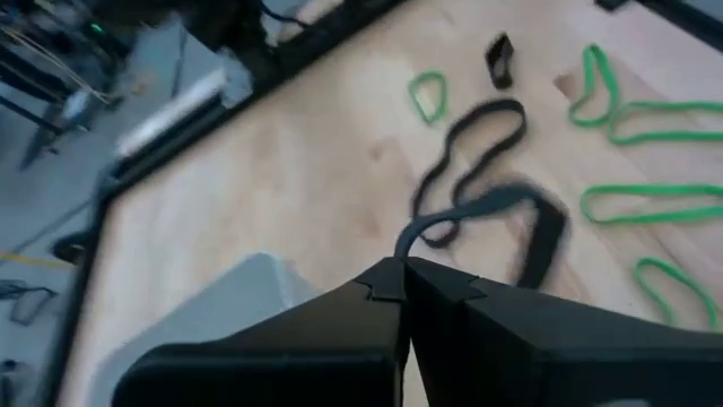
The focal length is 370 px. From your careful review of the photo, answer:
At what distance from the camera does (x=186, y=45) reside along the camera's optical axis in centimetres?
324.9

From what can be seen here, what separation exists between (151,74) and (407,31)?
12.014ft

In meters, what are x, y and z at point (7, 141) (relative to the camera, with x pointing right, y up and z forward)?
(-3.501, 0.642, 3.554)

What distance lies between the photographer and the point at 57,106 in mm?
3403

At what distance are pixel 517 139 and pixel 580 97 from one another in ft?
0.188

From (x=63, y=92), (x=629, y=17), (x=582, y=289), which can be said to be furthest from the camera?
(x=63, y=92)

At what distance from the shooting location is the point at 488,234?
0.273 meters

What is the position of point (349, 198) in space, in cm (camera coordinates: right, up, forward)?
(-1.4, 0.9, 35.8)

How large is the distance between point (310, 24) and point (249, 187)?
26.1 centimetres

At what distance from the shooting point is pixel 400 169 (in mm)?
345

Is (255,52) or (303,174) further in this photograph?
(255,52)

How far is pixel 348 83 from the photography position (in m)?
0.450

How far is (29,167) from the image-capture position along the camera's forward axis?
372.5 centimetres

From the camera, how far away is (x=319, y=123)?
0.439 meters

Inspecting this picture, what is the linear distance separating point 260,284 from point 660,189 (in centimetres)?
28.6

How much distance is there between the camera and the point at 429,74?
38.6cm

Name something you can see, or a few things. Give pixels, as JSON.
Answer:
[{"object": "large dark rubber band", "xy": [494, 202]}]

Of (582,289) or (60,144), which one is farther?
(60,144)
